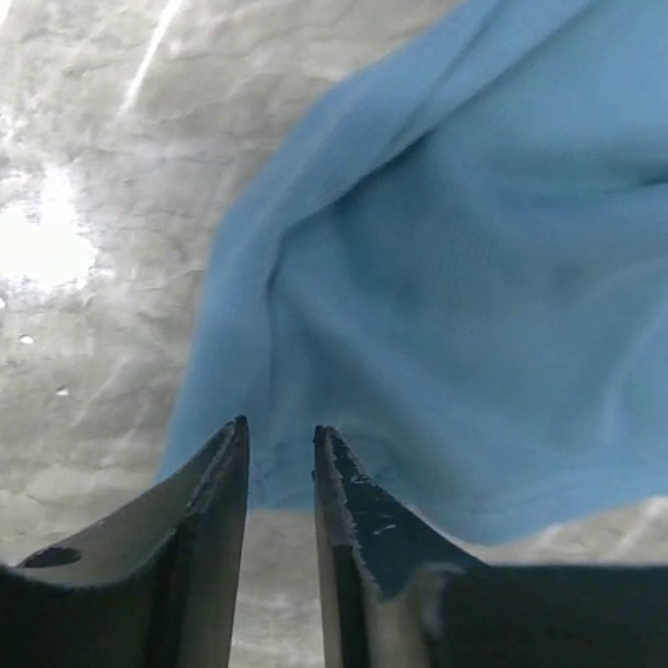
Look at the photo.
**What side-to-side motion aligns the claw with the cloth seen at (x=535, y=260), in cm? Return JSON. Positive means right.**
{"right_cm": 6.3}

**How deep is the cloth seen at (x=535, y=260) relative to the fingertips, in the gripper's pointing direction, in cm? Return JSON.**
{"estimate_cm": 4.3}

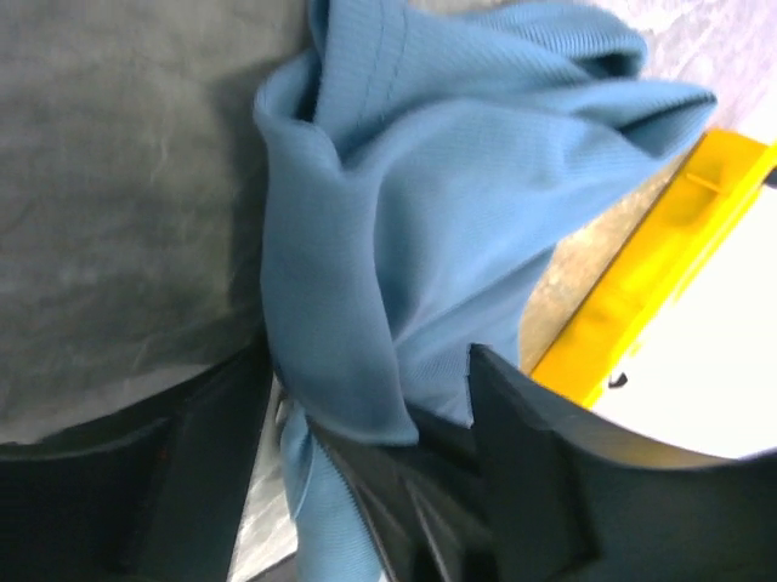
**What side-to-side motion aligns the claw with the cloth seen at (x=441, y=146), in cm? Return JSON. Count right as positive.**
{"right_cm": 1.9}

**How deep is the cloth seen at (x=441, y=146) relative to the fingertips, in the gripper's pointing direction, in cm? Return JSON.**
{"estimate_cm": 2.2}

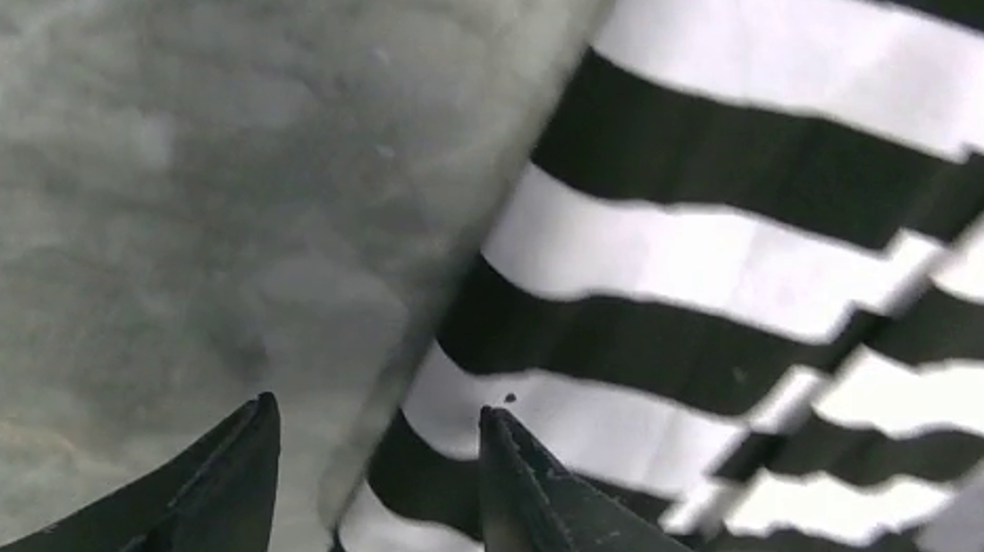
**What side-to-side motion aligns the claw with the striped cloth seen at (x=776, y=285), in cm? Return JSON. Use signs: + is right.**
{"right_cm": 7.2}

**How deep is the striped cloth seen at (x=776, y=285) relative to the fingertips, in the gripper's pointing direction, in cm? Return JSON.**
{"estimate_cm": 1.9}

